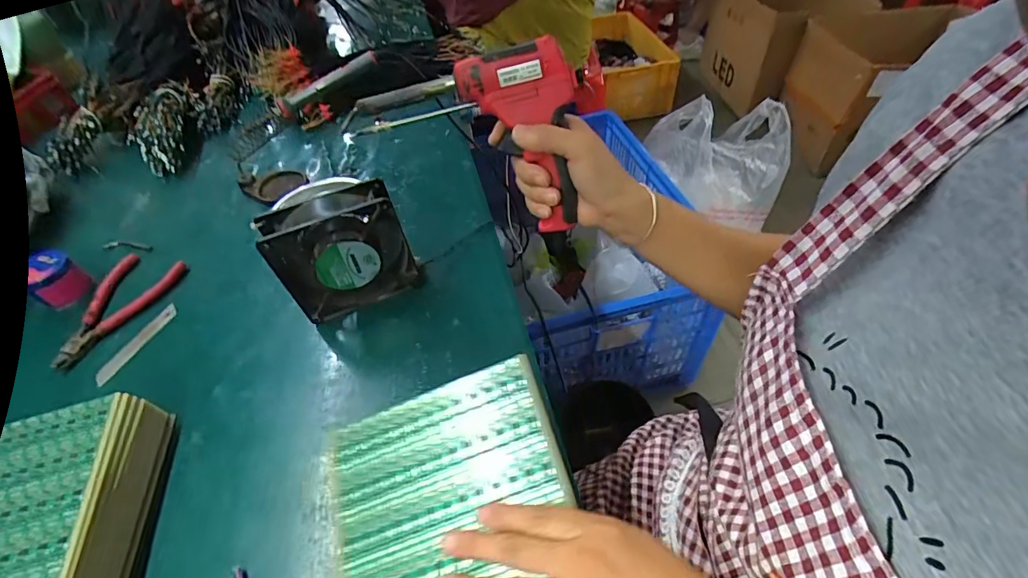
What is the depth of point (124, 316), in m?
0.50
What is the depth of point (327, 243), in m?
0.43
